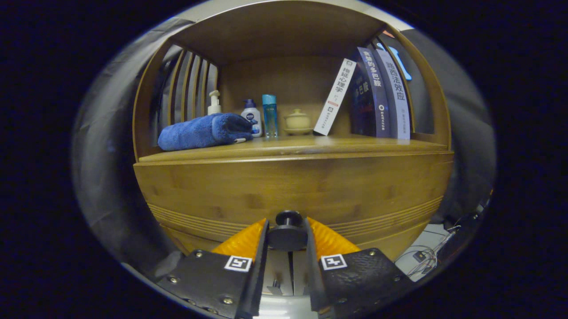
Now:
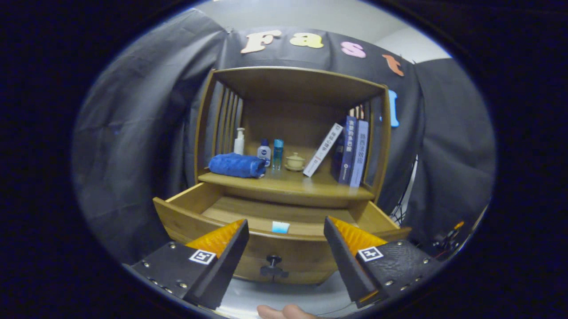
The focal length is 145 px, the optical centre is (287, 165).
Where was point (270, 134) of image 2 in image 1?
[256, 95]
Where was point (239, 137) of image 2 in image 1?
[213, 103]
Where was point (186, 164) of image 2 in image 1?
hidden
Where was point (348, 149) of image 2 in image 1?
[376, 84]
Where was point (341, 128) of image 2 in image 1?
[355, 63]
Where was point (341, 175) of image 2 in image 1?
[377, 123]
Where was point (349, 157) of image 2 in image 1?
[383, 95]
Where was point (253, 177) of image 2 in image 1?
[222, 143]
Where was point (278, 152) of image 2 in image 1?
[270, 111]
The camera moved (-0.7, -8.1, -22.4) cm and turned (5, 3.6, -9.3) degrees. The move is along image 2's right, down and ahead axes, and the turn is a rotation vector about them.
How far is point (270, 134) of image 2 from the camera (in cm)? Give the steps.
In image 1: (256, 95)
Lens distortion: too large to triangulate
Estimated depth: about 68.2 cm
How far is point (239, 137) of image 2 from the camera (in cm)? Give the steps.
In image 1: (213, 103)
Lens distortion: too large to triangulate
Estimated depth: about 58.9 cm
